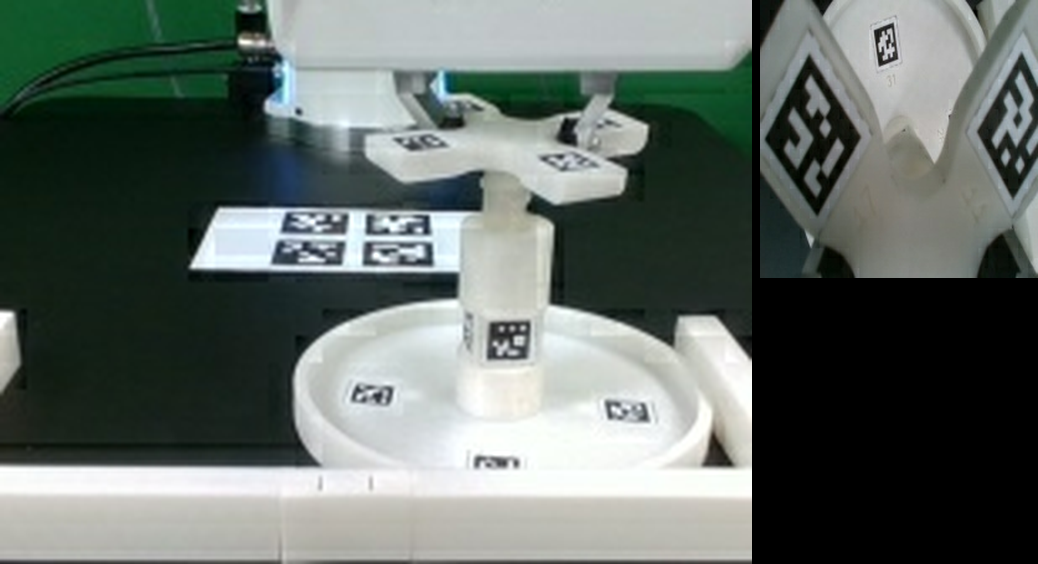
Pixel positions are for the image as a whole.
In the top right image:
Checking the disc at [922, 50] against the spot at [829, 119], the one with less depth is the spot at [829, 119].
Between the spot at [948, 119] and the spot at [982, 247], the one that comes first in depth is the spot at [982, 247].
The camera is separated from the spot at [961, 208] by 6.4 centimeters.
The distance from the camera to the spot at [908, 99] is 19.8 centimeters.
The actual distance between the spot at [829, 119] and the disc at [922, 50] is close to 15.2 centimeters.
